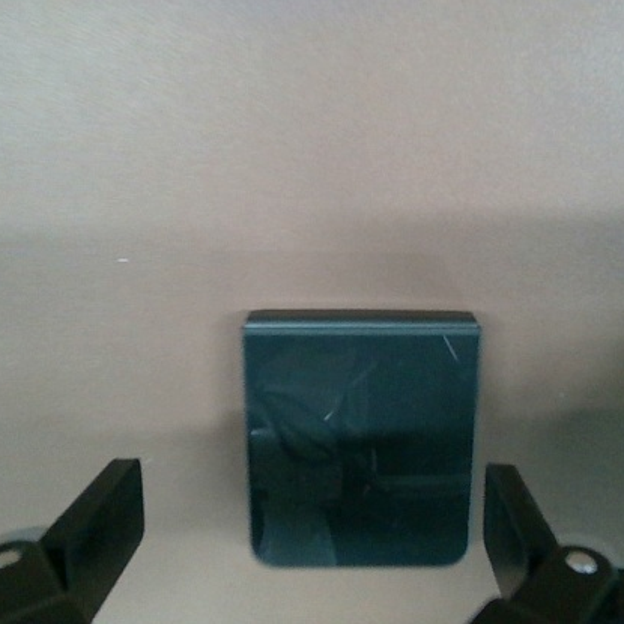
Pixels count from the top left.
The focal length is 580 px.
gripper to the phone at <361, 436>: go left or go right? Right.
How far ahead, along the approach direction, is the phone at <361, 436> from the gripper fingers? (in centimetres) 1.4 cm forward.
